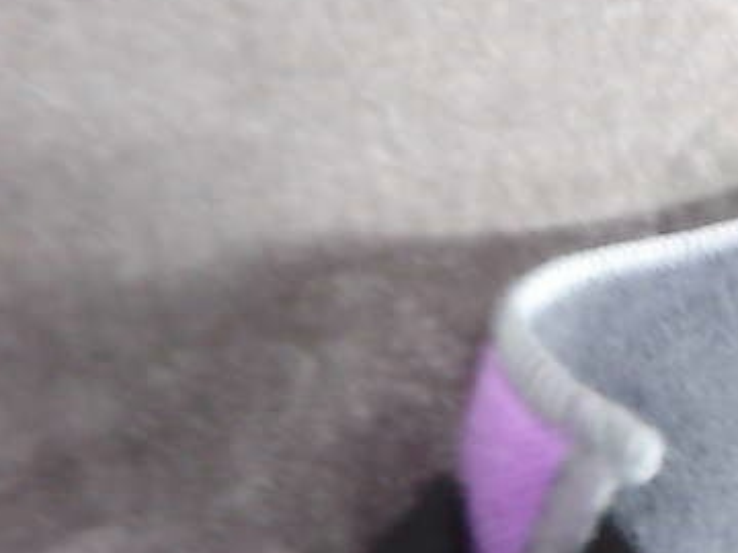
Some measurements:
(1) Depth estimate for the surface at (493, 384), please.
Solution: 13.0 centimetres
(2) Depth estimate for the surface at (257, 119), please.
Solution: 13.3 centimetres
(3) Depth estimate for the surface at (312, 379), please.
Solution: 13.4 centimetres
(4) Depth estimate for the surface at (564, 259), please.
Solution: 15.6 centimetres
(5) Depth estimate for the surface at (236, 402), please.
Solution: 12.8 centimetres
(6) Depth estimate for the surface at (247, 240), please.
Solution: 13.1 centimetres
